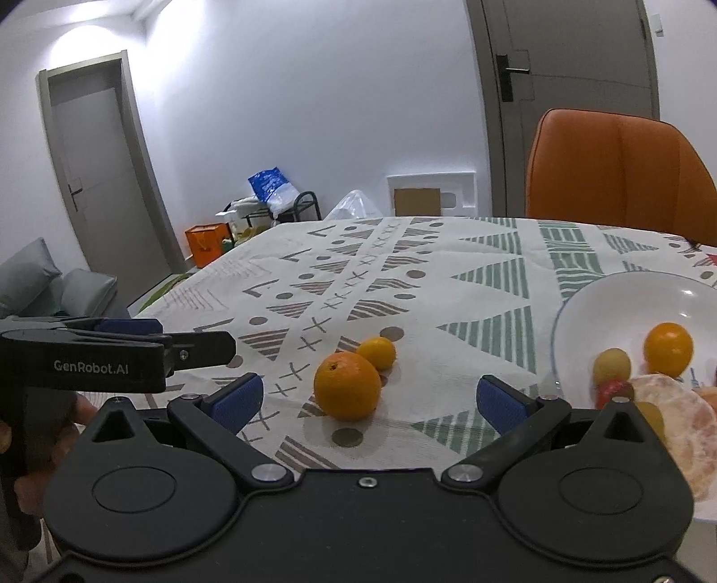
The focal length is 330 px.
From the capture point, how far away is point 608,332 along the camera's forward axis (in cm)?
18.9

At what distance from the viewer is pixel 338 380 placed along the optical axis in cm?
18.9

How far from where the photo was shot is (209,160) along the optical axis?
208.5 cm

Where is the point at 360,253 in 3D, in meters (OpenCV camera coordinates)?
(-0.010, -0.051, 0.403)

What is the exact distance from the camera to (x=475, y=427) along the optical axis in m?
0.175

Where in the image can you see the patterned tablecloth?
(448, 278)

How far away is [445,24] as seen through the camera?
1144mm

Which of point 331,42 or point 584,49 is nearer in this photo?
point 584,49

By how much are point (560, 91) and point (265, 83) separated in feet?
5.243

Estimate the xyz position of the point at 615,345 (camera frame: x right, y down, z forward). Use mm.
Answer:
(172, 35, 185)

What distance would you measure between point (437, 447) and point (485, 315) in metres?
0.124

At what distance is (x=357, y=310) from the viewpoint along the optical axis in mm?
283

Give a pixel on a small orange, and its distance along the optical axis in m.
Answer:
[378, 353], 0.224 m

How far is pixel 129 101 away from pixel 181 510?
290.9cm

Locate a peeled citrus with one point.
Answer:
(672, 404)

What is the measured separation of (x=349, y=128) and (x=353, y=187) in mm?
336

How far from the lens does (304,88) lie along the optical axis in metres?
1.577

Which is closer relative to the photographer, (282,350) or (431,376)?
(431,376)

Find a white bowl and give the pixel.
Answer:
(627,292)

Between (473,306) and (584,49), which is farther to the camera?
(584,49)

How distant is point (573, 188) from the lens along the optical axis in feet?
1.722
